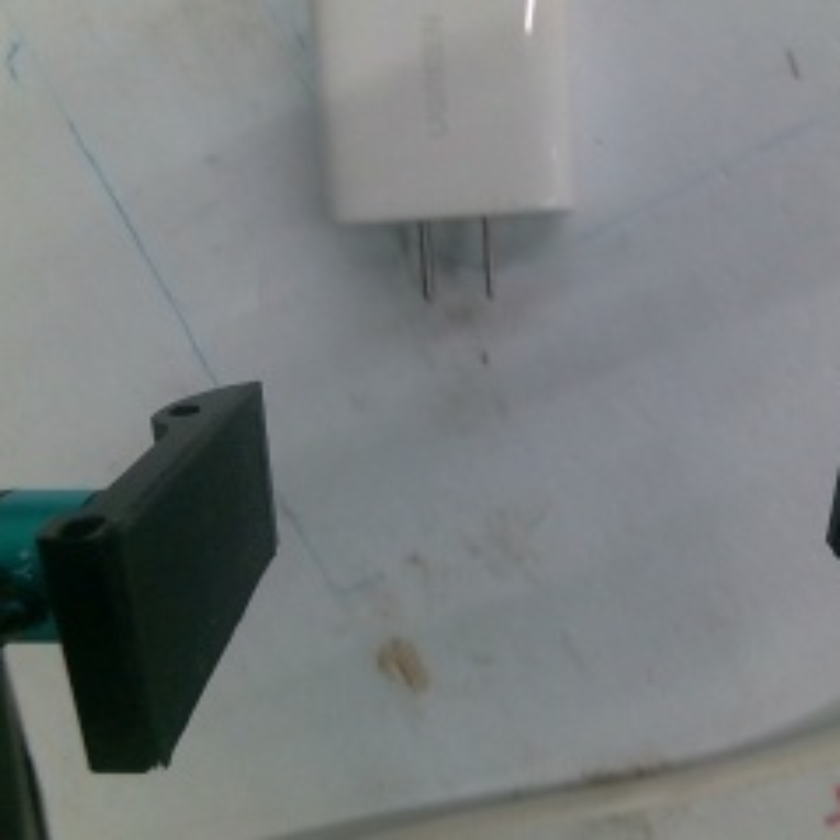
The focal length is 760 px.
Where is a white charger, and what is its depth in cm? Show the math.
Pixel: (442, 71)
Opposite edges: (327, 148), (568, 148)
Apparent size = 568 - 327 = 241 px
Physical size ≈ 4.2 cm
Distance from the camera = focal length · physical size / apparent size = 760 · 4.2 / 241 = 13.2 cm
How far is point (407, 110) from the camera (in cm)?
13.0
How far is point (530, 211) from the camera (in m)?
0.135
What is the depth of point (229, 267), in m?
0.172
